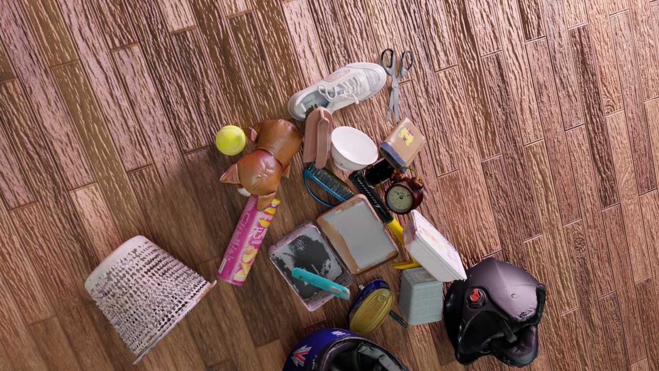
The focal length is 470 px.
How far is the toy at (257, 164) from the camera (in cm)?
101.9
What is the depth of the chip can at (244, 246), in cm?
107.3
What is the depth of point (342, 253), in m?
1.05
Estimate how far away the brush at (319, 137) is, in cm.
102.1
